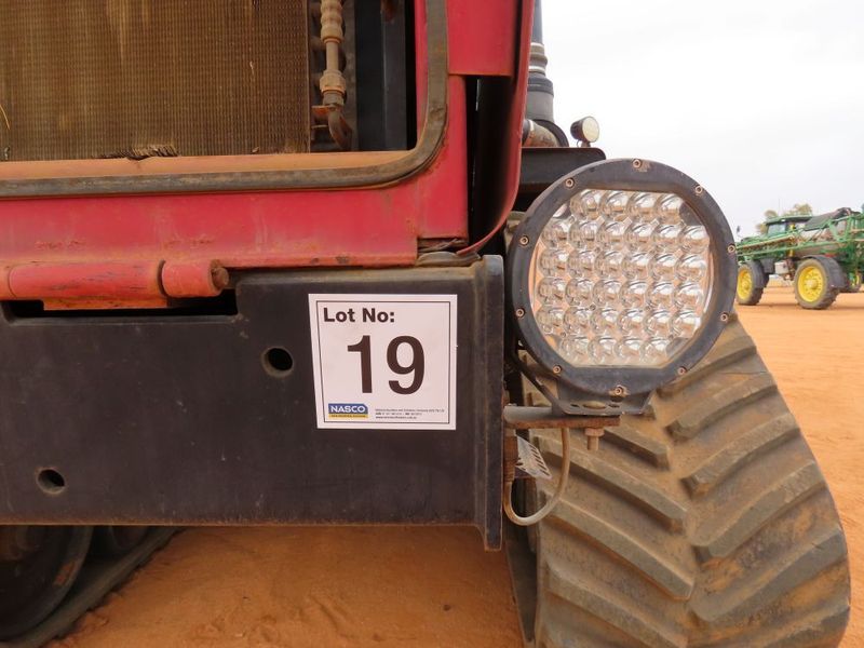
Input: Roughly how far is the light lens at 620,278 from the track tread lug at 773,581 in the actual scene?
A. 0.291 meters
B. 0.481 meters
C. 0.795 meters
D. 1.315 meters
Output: B
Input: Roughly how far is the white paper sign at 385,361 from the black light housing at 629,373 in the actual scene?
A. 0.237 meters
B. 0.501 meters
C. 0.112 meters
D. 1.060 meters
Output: A
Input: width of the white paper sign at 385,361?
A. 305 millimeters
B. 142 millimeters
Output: B
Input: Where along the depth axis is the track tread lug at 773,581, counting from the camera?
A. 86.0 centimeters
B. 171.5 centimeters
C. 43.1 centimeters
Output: A
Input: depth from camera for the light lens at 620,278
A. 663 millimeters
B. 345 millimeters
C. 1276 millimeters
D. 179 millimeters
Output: A
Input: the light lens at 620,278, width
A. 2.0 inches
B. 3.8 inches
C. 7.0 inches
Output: C
